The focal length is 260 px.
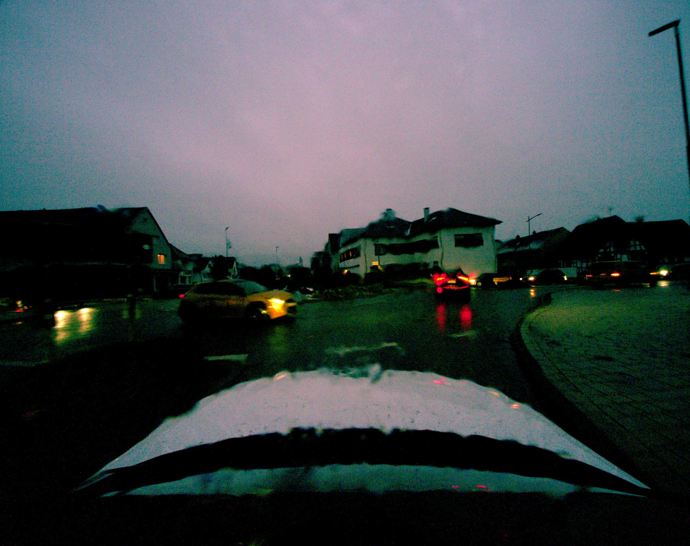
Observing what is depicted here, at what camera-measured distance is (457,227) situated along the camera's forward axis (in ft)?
109

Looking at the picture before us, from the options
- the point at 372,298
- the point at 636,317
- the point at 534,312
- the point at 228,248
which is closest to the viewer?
the point at 636,317

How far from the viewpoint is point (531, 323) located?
629 centimetres

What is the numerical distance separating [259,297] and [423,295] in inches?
410

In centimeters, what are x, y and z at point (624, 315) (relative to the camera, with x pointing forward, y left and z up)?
(626, -668, -105)

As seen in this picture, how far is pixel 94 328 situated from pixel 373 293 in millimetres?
12691

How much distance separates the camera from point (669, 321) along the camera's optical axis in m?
5.53

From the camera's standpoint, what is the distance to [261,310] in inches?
325

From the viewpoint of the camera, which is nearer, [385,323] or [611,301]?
[385,323]

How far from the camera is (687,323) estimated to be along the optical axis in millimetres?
5346

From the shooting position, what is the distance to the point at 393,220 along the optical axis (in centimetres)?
4572

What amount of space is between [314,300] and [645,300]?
1229 centimetres

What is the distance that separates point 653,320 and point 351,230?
144 feet

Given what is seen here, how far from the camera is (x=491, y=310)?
29.1 ft

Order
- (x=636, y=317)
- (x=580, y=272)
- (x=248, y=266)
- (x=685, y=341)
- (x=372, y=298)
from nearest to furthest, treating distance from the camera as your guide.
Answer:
(x=685, y=341) → (x=636, y=317) → (x=372, y=298) → (x=248, y=266) → (x=580, y=272)

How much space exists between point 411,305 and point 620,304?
21.2 ft

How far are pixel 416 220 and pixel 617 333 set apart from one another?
40538 mm

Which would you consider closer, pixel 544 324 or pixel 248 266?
pixel 544 324

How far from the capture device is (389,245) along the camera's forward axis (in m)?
39.6

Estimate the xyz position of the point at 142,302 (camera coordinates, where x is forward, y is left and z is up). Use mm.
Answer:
(3723, 2985, -439)

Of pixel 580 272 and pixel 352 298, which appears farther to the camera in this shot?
pixel 580 272

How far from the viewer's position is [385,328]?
6.85 m

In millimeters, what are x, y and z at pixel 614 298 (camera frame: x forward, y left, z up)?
(9126, -9359, -940)
